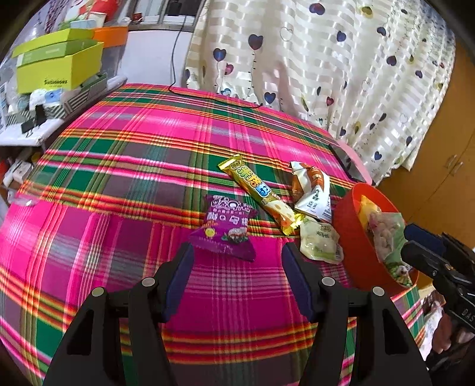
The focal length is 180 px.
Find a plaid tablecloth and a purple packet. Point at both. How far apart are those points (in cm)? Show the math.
Plaid tablecloth: pixel (134, 154), depth ≈ 23.1 cm
Purple packet: pixel (226, 227), depth ≈ 16.3 cm
Offset across the image ≈ 16.7 cm
Depth offset = 23.1 − 16.3 = 6.8 cm
Total distance = √(offset across the image² + depth offset²) = √(16.7² + 6.8²) = 18.0 cm
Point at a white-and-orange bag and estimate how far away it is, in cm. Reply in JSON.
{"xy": [313, 191], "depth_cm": 22.6}
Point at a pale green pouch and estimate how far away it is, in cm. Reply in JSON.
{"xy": [319, 242], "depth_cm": 20.4}
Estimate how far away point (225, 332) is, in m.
0.128
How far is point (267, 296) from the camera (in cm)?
16.2
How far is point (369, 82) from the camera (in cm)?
50.0
